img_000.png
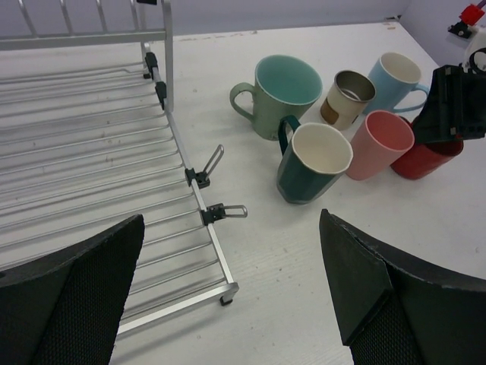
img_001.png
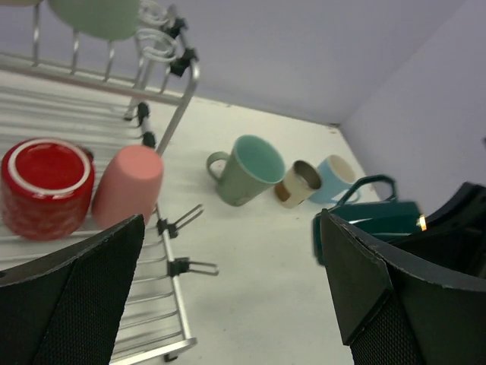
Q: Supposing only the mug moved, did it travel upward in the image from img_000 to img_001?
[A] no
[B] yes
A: A
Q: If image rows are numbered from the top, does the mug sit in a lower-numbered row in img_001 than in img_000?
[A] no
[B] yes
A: A
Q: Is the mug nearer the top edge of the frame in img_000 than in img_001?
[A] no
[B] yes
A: B
